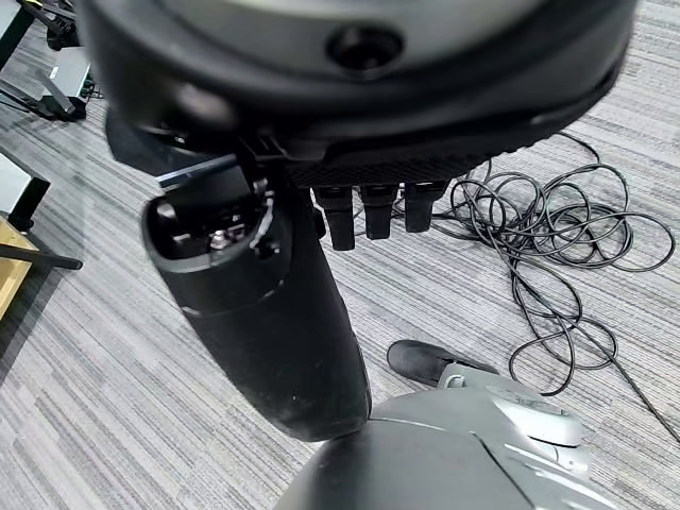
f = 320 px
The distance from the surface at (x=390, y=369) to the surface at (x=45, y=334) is 92.6cm.
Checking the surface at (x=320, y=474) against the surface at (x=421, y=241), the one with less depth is the surface at (x=320, y=474).
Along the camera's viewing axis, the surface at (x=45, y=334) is 86.4cm out.
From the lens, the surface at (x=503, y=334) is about 56.5cm away.
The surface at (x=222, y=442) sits 66.1cm from the camera.
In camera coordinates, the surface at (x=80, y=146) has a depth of 97.2cm.
